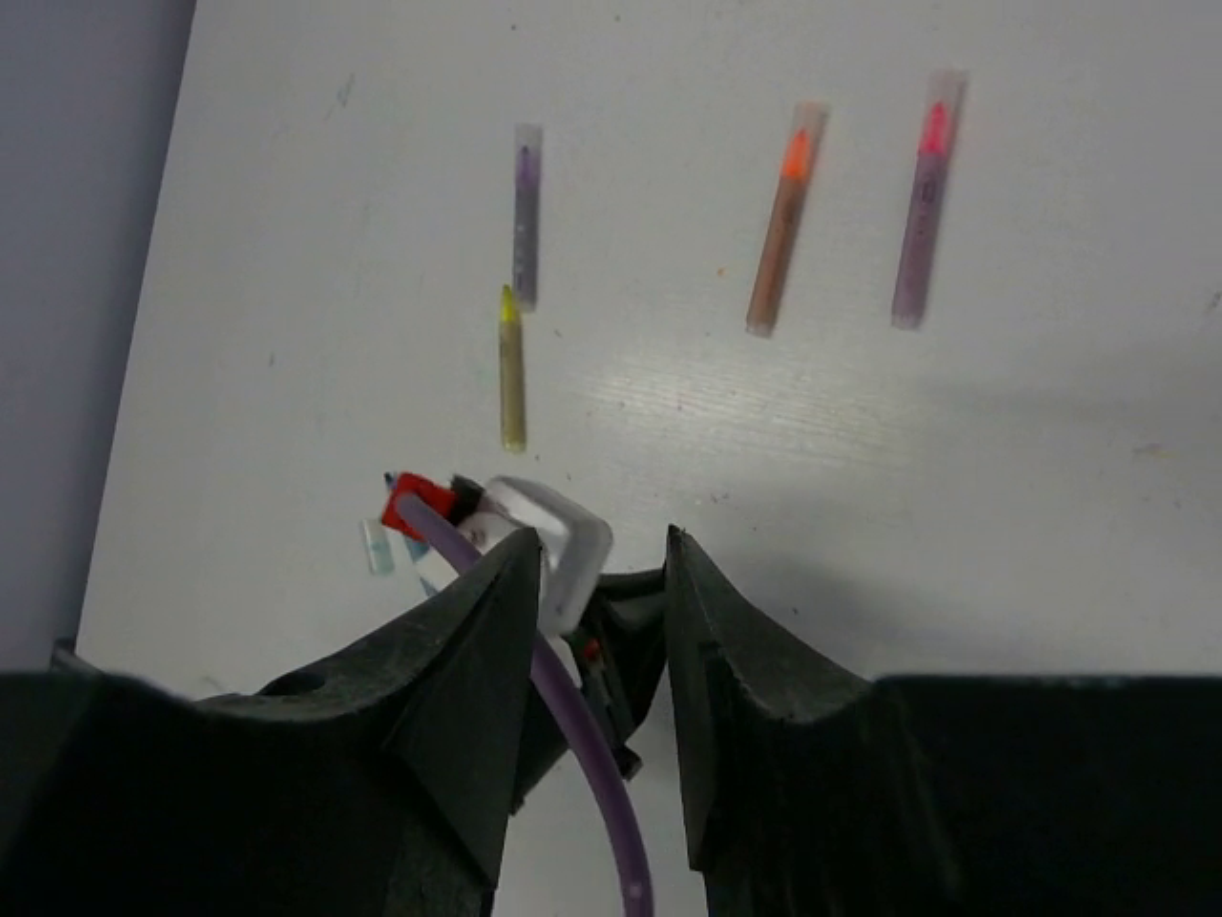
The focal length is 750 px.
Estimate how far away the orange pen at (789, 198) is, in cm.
38.6
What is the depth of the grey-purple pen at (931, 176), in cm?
35.3
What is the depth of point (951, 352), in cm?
34.2
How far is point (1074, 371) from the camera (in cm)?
31.6
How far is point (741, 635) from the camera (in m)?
0.093
